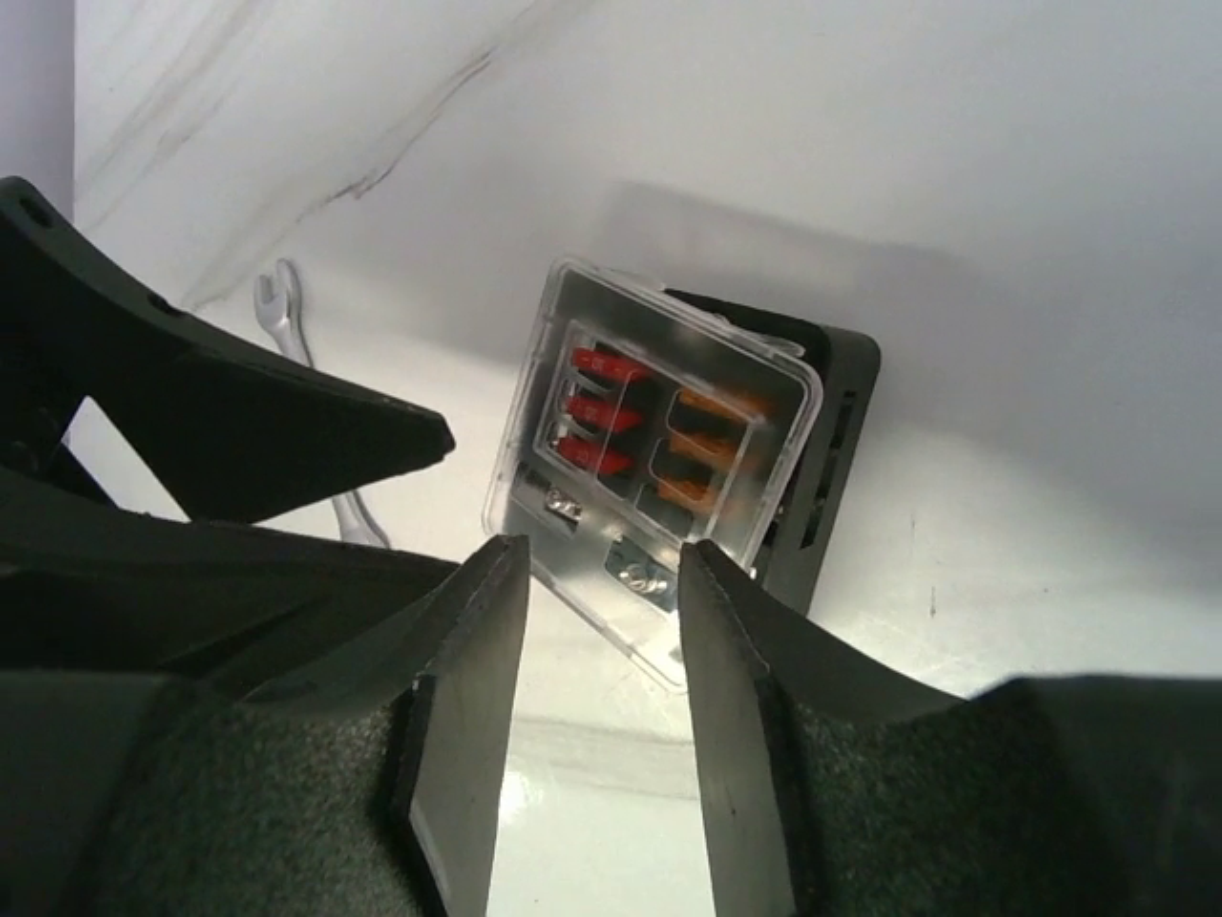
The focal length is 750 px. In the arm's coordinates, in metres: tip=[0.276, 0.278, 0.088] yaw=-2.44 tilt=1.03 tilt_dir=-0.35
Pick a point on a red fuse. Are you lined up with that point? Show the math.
Red fuse: pixel (583, 453)
Where the gripper would land if it went straight down: (770, 520)
Gap right in the image ~ -0.036 m
Gap up in the image ~ 0.019 m
Image right, in the arm's axes = (cos(yaw), sin(yaw)) = (cos(-2.44), sin(-2.44)) = (-0.764, -0.645)
Image up, in the arm's axes = (-sin(yaw), cos(yaw)) = (0.645, -0.764)
Move = gap right * image right + gap up * image up = -0.036 * (-0.764, -0.645) + 0.019 * (0.645, -0.764) = (0.040, 0.009) m
Goal = tip + move = (0.276, 0.278) + (0.040, 0.009) = (0.316, 0.287) m
Distance to move = sqrt(0.040**2 + 0.009**2) = 0.041 m
Lined up (within 0.02 m)? 0.041 >= 0.02, so no
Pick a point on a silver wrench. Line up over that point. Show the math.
Silver wrench: pixel (277, 291)
Where the gripper would land if it went straight down: (770, 520)
Gap right in the image ~ -0.263 m
Gap up in the image ~ 0.094 m
Image right, in the arm's axes = (cos(yaw), sin(yaw)) = (cos(-2.44), sin(-2.44)) = (-0.764, -0.645)
Image up, in the arm's axes = (-sin(yaw), cos(yaw)) = (0.645, -0.764)
Move = gap right * image right + gap up * image up = -0.263 * (-0.764, -0.645) + 0.094 * (0.645, -0.764) = (0.262, 0.098) m
Goal = tip + move = (0.276, 0.278) + (0.262, 0.098) = (0.538, 0.376) m
Distance to move = sqrt(0.262**2 + 0.098**2) = 0.280 m
Lined up to begin with (within 0.02 m)? 0.280 >= 0.02, so no
